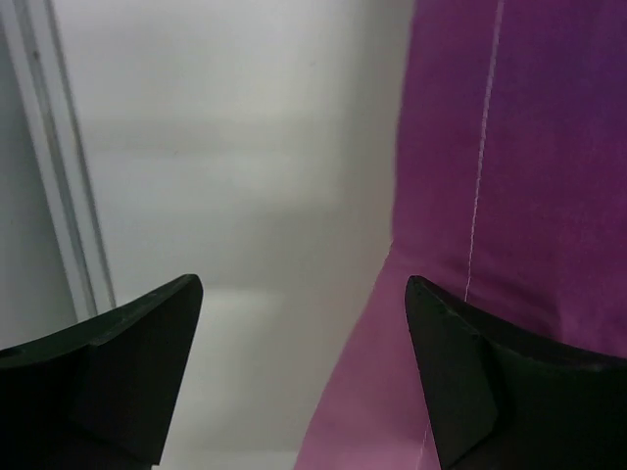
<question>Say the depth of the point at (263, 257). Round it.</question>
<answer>about 24 centimeters</answer>
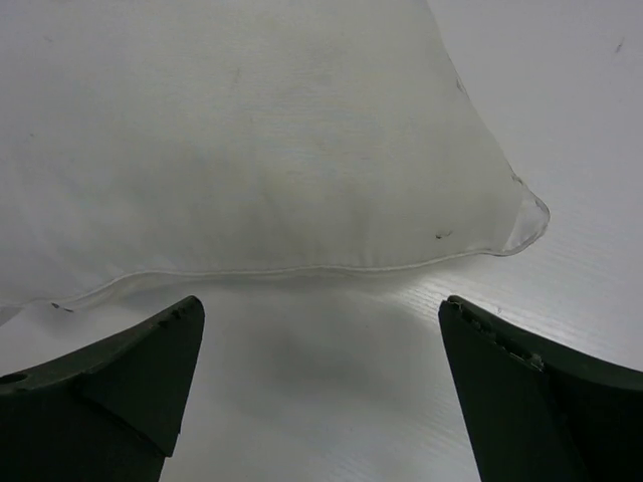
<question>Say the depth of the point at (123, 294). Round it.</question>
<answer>about 31 centimeters</answer>
